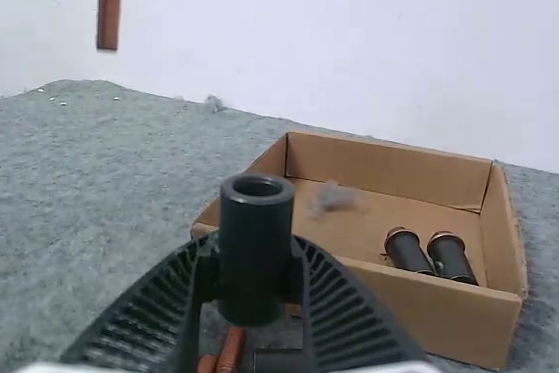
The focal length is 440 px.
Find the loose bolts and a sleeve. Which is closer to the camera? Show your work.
Loose bolts: at (233, 348), depth ~ 20.3 cm
Sleeve: at (253, 242), depth ~ 10.6 cm
Comparison: 10.6 < 20.3
Answer: sleeve
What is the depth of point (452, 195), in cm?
32.3
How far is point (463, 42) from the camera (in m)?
0.401
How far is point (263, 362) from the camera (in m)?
0.188
